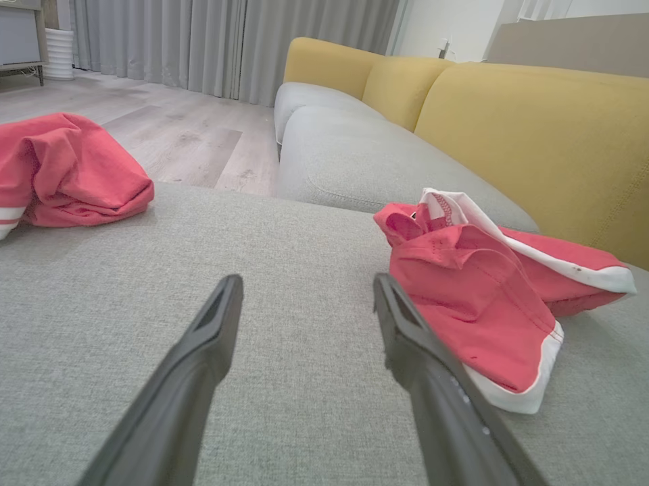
> Please report the distance between the lens and the spot at pixel (x=136, y=104).
238 cm.
> What depth does the camera see the spot at pixel (x=171, y=102) at?
265 cm.
> Seen from the camera, which is farther off, the spot at pixel (x=155, y=231) or the spot at pixel (x=178, y=66)?
The spot at pixel (x=178, y=66).
> Camera-to-spot at pixel (x=400, y=119) range?
179 cm.
> Find the depth of the spot at pixel (x=153, y=71).
327 cm.
> What is the distance between the spot at pixel (x=153, y=71) and the spot at pixel (x=171, y=102), measured point to point?
99 cm.
